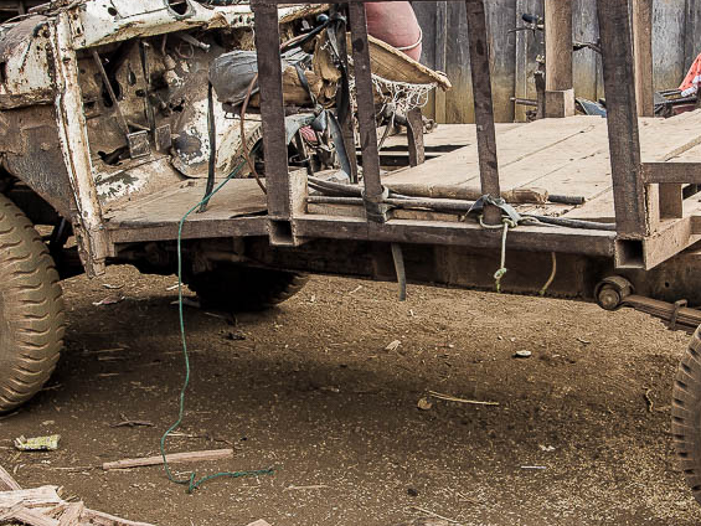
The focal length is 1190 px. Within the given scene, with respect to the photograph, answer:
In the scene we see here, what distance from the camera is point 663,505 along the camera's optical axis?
4.31m

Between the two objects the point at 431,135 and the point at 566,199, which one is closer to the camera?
the point at 566,199

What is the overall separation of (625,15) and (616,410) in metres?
2.20

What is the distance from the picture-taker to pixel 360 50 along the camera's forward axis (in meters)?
4.15

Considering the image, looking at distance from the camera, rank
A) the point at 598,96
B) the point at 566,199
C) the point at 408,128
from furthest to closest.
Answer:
1. the point at 598,96
2. the point at 408,128
3. the point at 566,199

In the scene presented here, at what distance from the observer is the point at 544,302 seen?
6.99 metres

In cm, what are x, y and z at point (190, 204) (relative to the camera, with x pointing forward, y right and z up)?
(509, -67, 25)

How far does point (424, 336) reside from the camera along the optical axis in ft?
21.3

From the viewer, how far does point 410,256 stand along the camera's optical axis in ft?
14.7

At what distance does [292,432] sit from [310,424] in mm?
113

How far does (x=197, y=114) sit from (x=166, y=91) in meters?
0.19

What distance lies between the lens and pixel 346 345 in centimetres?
641

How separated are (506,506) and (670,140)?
1.56 m

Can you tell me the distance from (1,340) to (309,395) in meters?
1.40

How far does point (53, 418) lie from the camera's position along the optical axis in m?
5.52

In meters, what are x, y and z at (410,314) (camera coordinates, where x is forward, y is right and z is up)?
(6.89, 0.35, -0.30)

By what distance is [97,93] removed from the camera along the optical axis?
218 inches

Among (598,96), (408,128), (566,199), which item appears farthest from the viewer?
(598,96)

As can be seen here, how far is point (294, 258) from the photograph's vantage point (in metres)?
4.82

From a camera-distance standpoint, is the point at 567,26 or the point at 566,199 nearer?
the point at 566,199

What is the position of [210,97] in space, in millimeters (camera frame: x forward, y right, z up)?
(4850, -564, 670)

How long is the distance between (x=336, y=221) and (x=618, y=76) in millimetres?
1204

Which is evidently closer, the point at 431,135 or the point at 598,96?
the point at 431,135
